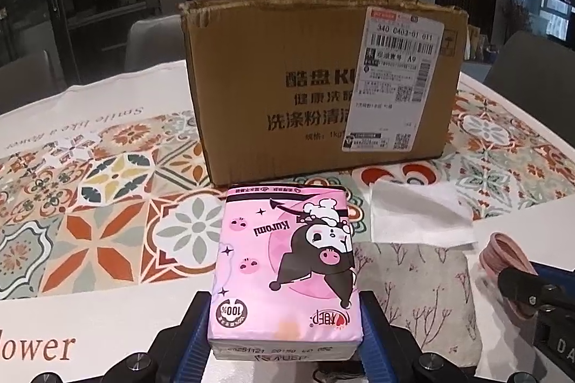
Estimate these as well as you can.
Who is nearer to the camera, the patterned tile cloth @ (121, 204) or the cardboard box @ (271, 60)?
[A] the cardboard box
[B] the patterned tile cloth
A
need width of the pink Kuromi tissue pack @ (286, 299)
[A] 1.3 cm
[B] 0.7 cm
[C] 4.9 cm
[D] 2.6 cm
C
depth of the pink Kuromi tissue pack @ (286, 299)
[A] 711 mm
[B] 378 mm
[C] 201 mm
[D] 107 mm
D
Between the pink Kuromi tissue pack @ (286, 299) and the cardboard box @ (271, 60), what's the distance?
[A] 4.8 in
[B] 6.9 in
B
